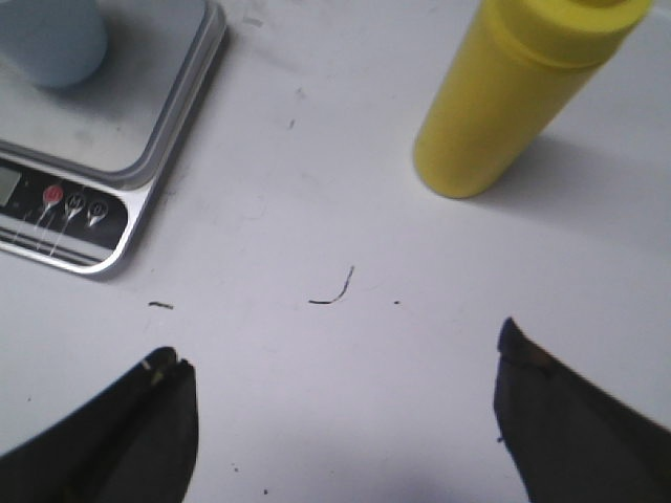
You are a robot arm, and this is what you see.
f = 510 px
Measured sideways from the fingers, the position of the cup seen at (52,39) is 0.150 m to the left.
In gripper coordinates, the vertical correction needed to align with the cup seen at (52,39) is 0.073 m up.
